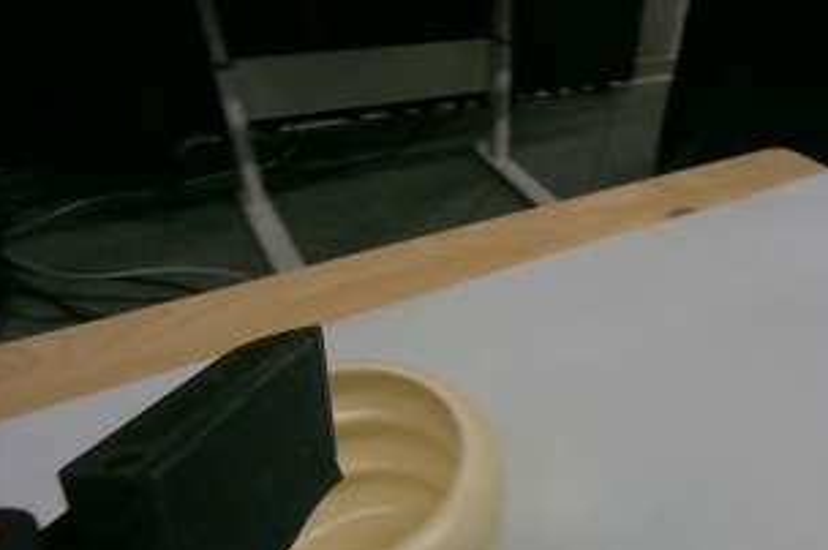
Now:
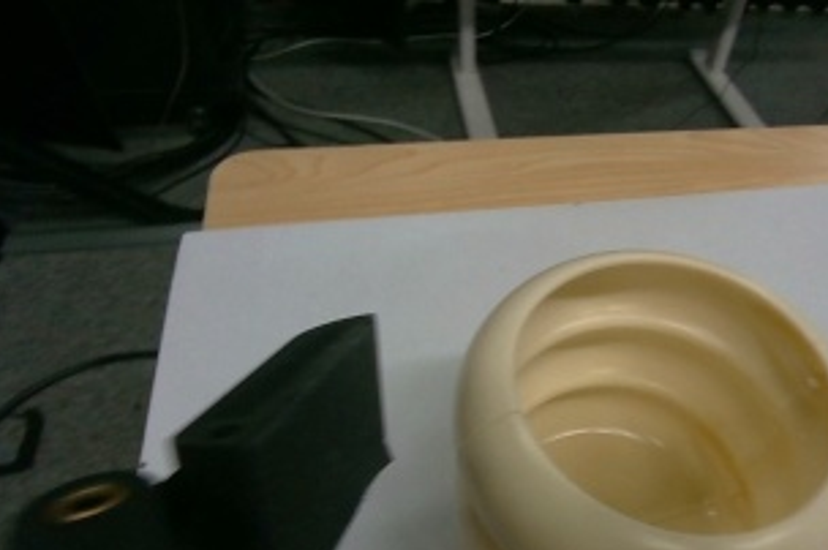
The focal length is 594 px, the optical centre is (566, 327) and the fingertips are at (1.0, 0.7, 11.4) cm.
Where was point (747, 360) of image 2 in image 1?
[425, 424]
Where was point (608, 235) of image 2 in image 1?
[360, 344]
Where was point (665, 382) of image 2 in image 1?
[391, 459]
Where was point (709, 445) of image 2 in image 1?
[435, 496]
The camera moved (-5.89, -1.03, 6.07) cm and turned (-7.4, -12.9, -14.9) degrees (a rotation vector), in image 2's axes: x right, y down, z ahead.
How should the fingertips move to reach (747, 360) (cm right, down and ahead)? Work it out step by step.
Match in image 1: (425, 424)
Lens distortion: small
Without the rotation = (425, 424) rotated by (7.4, 12.9, 14.9) degrees = (551, 324)
Parallax in x = 551 - 747 = -196 px
Pixels from centre = 551 - 566 = -15 px
Depth = (focal length * move right - pixels from centre * move ahead) / parallax = (594 * (-5.89) - (-15) * 6.07) / (-196) = (-3498.66 - (-91.05)) / (-196) = -3407.61 / (-196) = 17.4 cm
Right of the camera = (x - centre x) * depth / focal length = (747 - 566) * 17.4 / 594 = 5.3 cm
Down from the camera = (y - centre y) * depth / focal length = (360 - 327) * 17.4 / 594 = 1.0 cm
From the fingertips = (right, down, depth) - fingertips = (5.3, 1.0, 17.4) - (1.0, 0.7, 11.4) = (4.3, 0.3, 6.0) cm
If I closed now, would that point be between the fingertips? no
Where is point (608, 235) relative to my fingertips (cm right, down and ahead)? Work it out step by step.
Match in image 1: (360, 344)
Lens distortion: small
Without the rotation = (360, 344) rotated by (7.4, 12.9, 14.9) degrees = (511, 234)
Parallax in x = 511 - 608 = -97 px
Pixels from centre = 511 - 566 = -55 px
Depth = (focal length * move right - pixels from centre * move ahead) / parallax = (594 * (-5.89) - (-55) * 6.07) / (-97) = (-3498.66 - (-333.85)) / (-97) = -3164.81 / (-97) = 32.6 cm
Right of the camera = (x - centre x) * depth / focal length = (608 - 566) * 32.6 / 594 = 2.3 cm
Down from the camera = (y - centre y) * depth / focal length = (235 - 327) * 32.6 / 594 = -5.0 cm
From the fingertips = (right, down, depth) - fingertips = (2.3, -5.0, 32.6) - (1.0, 0.7, 11.4) = (1.3, -5.7, 21.2) cm
If I closed now, would that point be between the fingertips? no
